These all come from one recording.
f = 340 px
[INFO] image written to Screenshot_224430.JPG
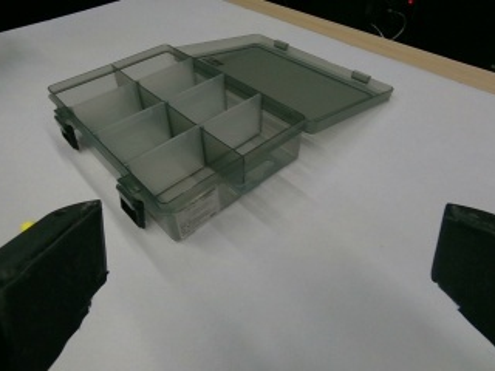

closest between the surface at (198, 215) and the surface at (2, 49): The surface at (198, 215)
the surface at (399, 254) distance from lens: 217 mm
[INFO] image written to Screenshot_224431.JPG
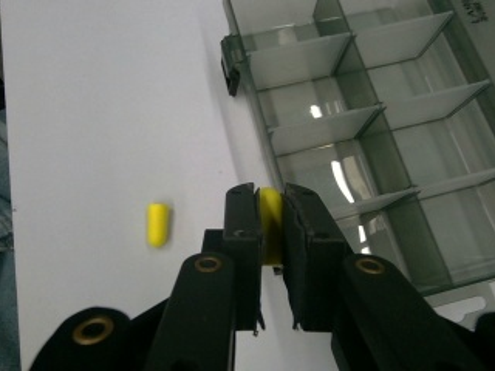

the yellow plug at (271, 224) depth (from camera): 87 mm
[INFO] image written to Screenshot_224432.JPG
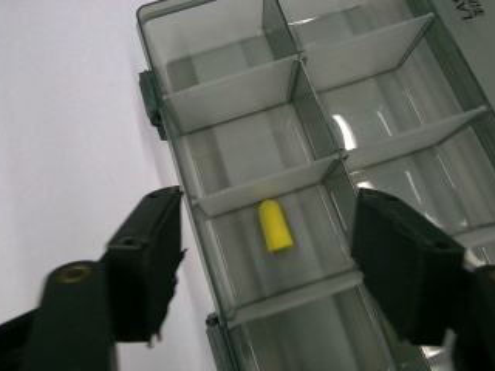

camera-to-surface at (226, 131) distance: 184 mm
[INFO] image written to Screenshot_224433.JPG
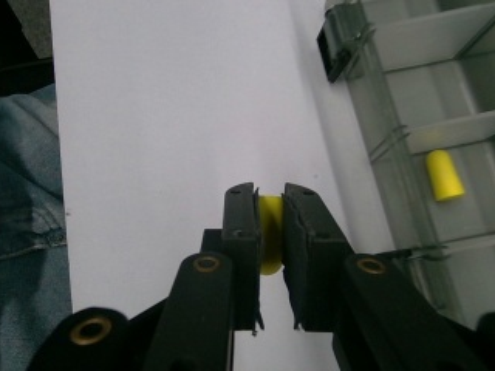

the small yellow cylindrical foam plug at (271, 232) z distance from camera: 89 mm
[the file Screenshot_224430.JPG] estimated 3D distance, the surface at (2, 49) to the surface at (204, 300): 500 mm
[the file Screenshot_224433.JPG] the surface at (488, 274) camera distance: 162 mm
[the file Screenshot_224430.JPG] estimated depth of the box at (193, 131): 248 mm
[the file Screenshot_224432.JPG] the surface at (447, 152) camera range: 177 mm
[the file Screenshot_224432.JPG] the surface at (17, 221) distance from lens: 176 mm
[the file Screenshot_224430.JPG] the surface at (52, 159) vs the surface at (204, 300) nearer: The surface at (204, 300)
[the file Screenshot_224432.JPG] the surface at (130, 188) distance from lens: 179 mm
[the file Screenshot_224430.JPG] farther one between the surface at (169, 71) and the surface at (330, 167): The surface at (169, 71)
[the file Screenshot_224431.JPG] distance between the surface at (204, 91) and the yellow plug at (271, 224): 164 mm
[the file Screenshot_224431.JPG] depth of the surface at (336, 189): 211 mm
